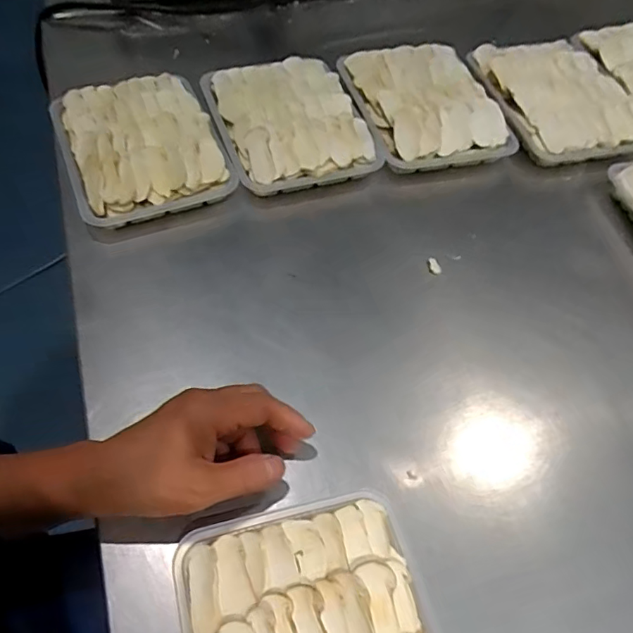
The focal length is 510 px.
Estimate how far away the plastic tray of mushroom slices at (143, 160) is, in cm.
46.6
